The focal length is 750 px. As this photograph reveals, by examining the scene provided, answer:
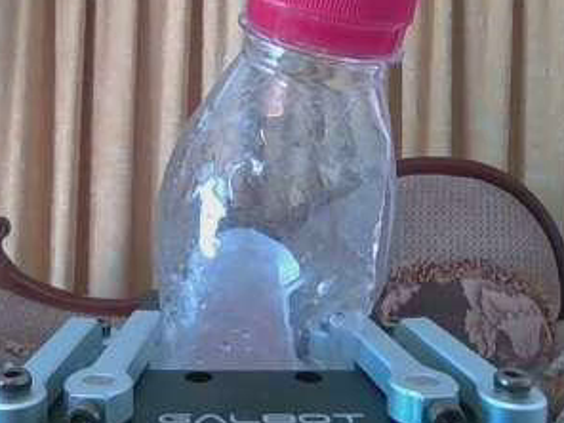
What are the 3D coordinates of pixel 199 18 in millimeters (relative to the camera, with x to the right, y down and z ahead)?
(-259, -607, 2278)

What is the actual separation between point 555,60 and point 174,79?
1.157m

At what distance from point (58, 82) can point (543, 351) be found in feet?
5.227

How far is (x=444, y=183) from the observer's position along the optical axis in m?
1.762

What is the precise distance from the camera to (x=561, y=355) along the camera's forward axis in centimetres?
150.6

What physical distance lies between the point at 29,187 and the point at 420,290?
135.1 centimetres

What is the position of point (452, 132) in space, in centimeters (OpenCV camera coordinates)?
(51.6, -24.7, 233.3)

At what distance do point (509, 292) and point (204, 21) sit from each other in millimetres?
1260

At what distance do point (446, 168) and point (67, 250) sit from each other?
1.209 m

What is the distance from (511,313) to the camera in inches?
59.35

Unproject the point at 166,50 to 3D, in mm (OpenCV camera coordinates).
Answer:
(-362, -507, 2283)

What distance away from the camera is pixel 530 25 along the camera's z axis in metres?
2.308

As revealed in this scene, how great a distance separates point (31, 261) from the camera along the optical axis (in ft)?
7.598

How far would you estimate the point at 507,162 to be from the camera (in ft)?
7.666

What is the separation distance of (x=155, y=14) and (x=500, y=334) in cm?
141.4

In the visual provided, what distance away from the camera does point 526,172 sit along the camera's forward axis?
7.630 feet

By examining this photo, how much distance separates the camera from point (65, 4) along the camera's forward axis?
2.275 meters

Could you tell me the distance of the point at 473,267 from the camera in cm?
154.0
